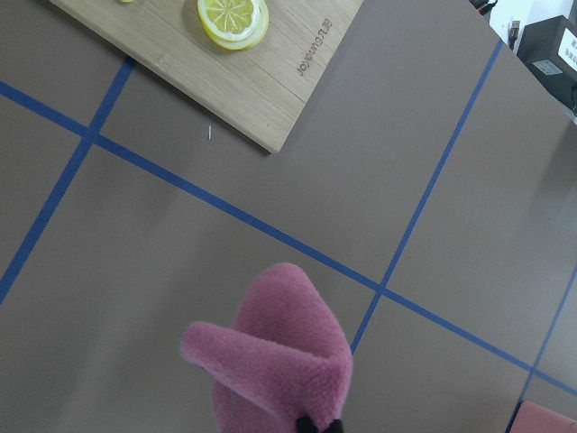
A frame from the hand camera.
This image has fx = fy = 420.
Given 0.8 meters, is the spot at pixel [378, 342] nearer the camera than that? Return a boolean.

true

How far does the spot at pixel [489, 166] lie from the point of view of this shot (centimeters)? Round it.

about 62 centimeters

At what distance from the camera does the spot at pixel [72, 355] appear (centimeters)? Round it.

about 40 centimeters

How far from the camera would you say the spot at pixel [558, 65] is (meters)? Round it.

about 0.73 meters

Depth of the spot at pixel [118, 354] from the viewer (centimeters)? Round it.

about 42 centimeters

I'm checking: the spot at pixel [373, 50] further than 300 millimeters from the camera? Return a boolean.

true

